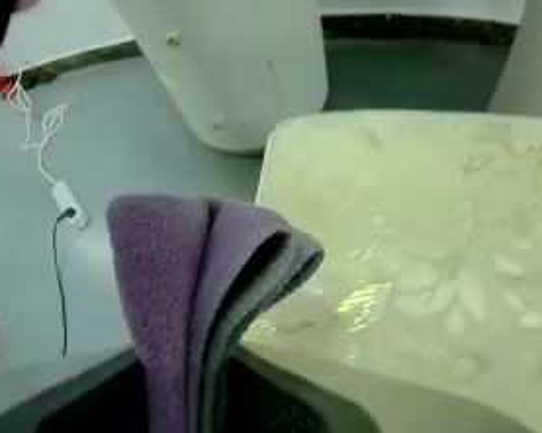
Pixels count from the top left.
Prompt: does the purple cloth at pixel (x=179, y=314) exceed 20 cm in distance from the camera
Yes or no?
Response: no

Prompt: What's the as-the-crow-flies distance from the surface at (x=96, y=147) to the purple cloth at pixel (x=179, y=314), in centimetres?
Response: 101.4

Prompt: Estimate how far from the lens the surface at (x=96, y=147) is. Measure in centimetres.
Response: 88.0

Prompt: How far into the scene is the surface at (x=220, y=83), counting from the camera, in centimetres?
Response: 51.6

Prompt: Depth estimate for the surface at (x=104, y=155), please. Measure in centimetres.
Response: 85.6

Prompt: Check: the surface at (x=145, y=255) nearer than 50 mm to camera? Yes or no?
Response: no

